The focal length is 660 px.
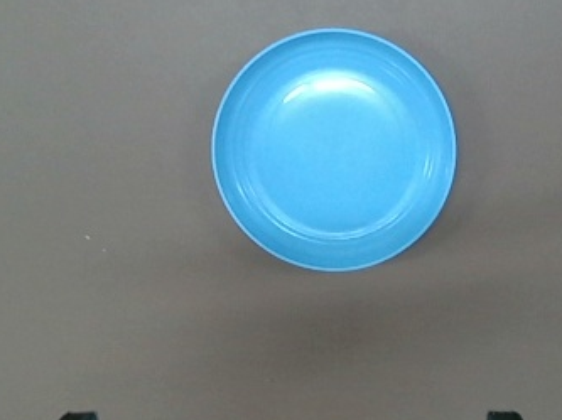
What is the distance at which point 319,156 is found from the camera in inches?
21.41

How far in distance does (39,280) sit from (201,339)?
153 mm

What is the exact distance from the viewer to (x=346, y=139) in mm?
539

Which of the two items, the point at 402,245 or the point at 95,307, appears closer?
the point at 402,245

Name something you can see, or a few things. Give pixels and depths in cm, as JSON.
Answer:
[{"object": "blue plate", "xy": [335, 149], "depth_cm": 54.2}]

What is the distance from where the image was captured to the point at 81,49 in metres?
0.56

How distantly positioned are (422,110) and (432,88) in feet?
0.07

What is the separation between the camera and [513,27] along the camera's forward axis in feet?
1.69

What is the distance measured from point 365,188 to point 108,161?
22.1 centimetres

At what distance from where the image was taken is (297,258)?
54.6 cm

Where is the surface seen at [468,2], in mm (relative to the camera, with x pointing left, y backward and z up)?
(-153, -515, 169)

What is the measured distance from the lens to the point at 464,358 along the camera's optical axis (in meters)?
0.57

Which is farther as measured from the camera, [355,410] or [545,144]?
[355,410]

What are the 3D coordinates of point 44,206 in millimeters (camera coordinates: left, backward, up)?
(205, -589, 4)

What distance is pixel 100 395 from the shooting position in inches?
24.26

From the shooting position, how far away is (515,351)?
564mm

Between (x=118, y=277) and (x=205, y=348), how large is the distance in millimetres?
99
